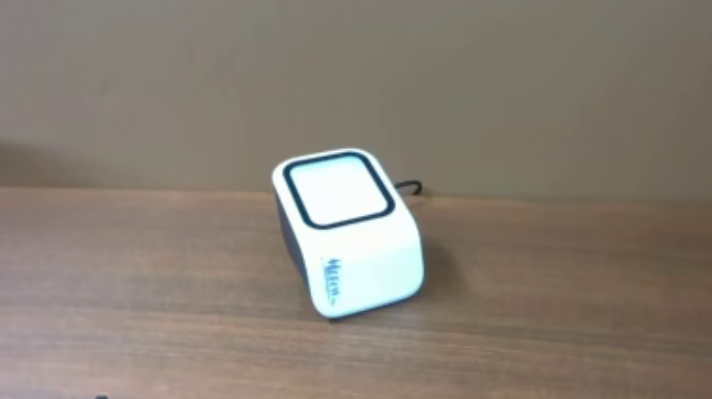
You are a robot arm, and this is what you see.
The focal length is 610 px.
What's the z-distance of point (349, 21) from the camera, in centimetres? Estimated at 58.6 cm.
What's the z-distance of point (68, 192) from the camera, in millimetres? Its depth is about 741 mm.
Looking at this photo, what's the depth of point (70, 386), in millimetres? Around 415 mm.
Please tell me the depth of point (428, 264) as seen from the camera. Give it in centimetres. Close to 51.5 cm.
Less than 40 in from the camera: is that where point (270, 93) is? Yes.
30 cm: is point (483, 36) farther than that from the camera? Yes.
